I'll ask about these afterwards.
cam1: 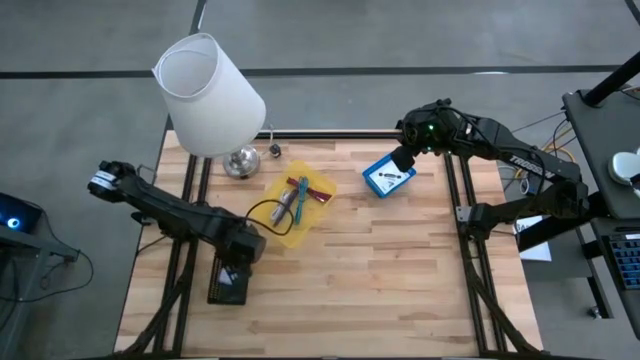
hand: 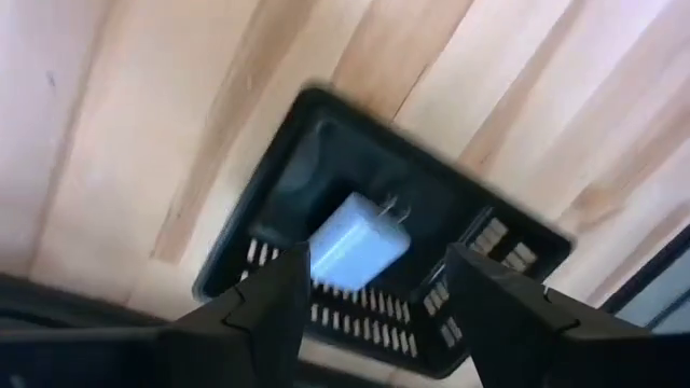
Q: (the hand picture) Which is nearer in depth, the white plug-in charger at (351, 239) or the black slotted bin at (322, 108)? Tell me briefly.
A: The black slotted bin, I think.
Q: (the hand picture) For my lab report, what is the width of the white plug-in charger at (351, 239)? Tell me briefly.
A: Best guess: 5.3 centimeters.
